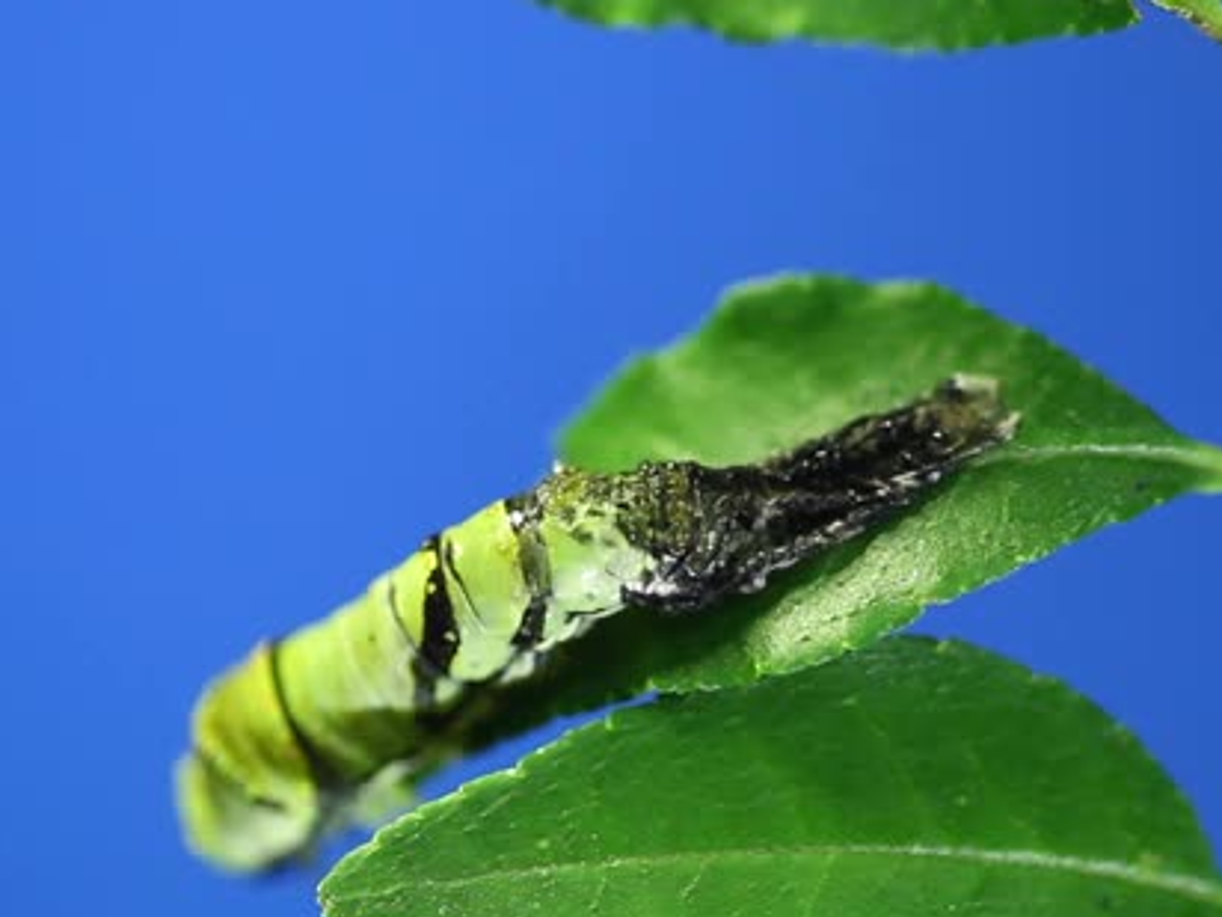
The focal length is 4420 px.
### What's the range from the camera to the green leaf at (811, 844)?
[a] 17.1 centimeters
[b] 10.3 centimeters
[a] 17.1 centimeters

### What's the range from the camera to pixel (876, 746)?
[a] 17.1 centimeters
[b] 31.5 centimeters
[a] 17.1 centimeters

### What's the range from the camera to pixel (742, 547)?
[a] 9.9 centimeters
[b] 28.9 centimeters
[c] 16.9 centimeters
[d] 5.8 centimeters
[c] 16.9 centimeters

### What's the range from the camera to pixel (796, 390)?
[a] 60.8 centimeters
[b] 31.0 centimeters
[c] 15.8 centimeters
[c] 15.8 centimeters

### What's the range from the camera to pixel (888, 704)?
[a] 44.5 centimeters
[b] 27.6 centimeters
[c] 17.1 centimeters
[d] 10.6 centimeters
[c] 17.1 centimeters

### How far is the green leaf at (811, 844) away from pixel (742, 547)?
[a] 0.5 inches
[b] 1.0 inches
[a] 0.5 inches

